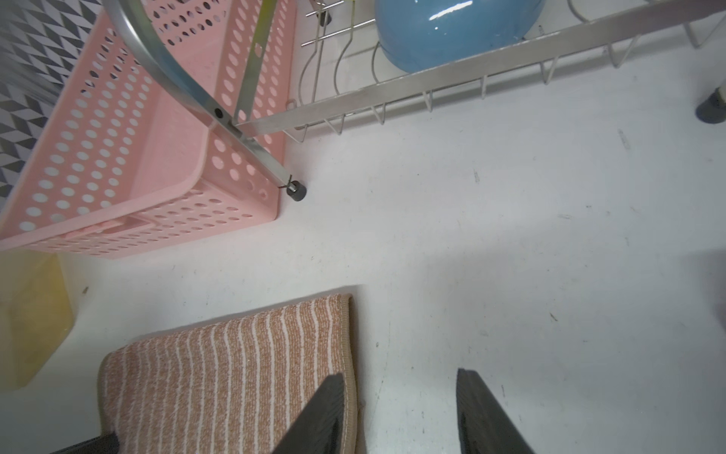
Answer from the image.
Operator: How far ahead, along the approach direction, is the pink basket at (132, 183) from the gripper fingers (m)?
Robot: 0.253 metres
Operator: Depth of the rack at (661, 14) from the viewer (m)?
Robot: 0.114 metres
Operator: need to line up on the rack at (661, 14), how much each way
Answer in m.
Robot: right 0.129 metres / up 0.119 metres
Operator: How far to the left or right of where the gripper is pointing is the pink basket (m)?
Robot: left 0.311 metres
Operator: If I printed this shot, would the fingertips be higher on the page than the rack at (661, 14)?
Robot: no
